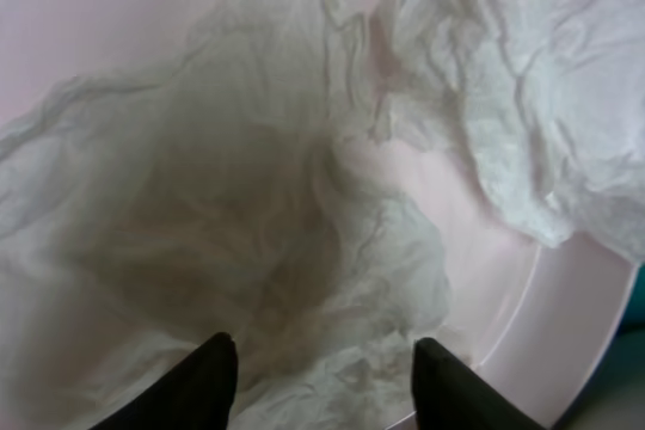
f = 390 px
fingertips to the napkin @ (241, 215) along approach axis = 0.8 in
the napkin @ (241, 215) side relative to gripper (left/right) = left
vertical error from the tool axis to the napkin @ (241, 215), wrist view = 1.1 in up
